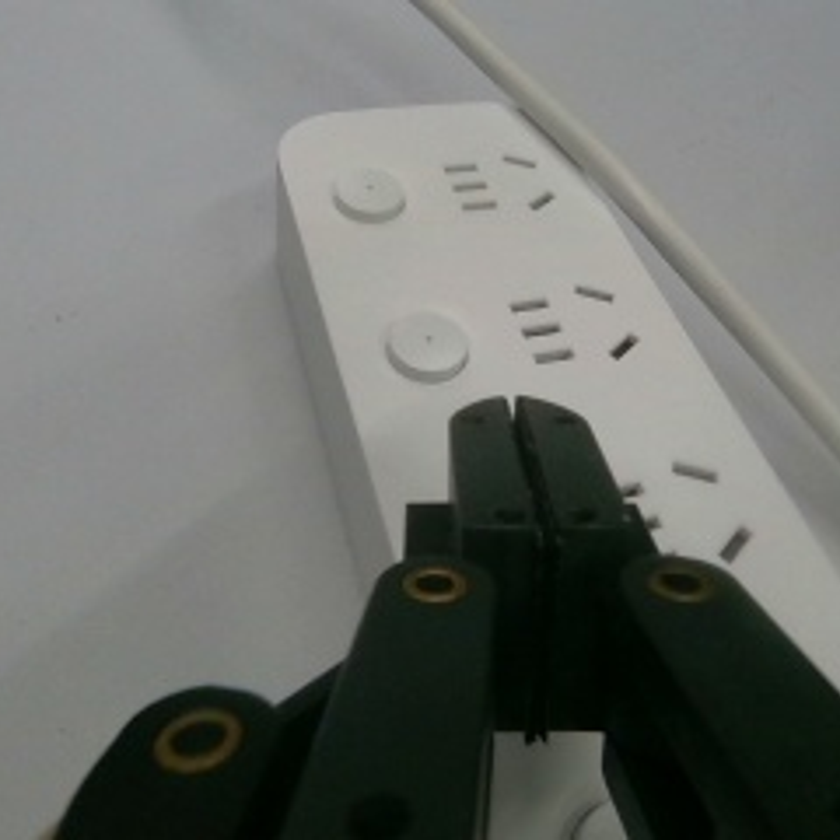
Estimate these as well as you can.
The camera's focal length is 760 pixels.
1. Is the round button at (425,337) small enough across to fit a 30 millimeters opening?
Yes
